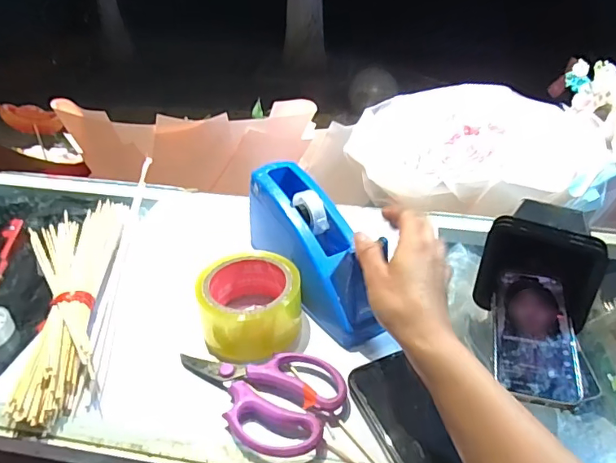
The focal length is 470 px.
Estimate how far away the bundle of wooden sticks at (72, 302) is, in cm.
50.0
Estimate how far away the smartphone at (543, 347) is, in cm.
45.3
